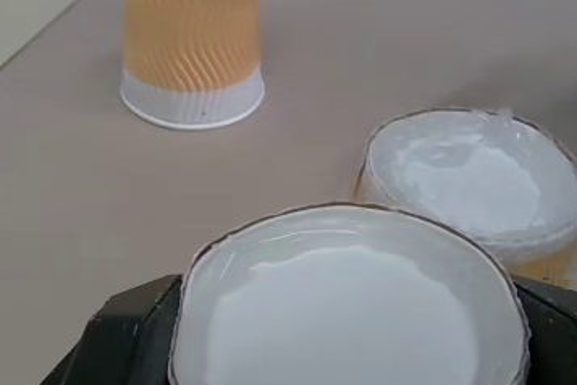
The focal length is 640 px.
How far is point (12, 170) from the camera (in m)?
0.267
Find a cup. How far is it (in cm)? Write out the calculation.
Pixel: (193, 76)
Opposite edges: (125, 8), (257, 8)
Size in the image = 257 - 125 = 132 px
True size: about 5.9 cm
Depth = focal length * true size / size in the image = 640 * 5.9 / 132 = 28.6 cm
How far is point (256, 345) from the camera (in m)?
0.090
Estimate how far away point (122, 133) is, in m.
0.290
